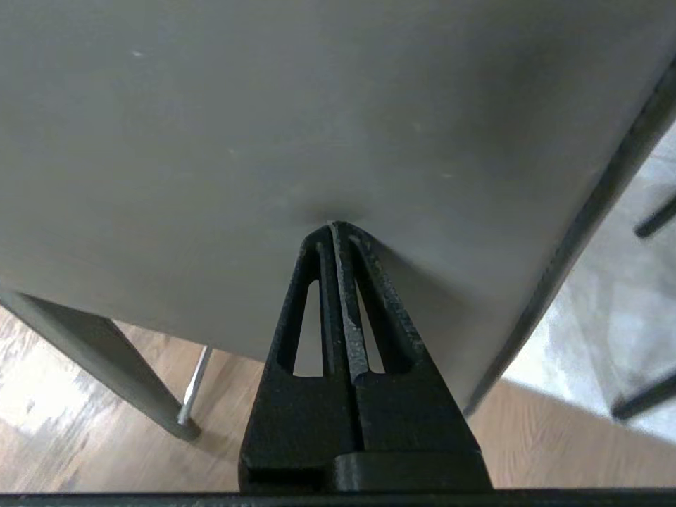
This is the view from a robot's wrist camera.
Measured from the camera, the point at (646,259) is 90.1 centimeters away.
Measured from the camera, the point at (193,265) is 18.3 centimeters away.
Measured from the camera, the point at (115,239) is 18.3 centimeters away.
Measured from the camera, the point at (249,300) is 19.3 centimeters away.
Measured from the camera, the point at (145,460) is 74.2 centimeters away.
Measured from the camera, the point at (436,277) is 14.1 centimeters away.
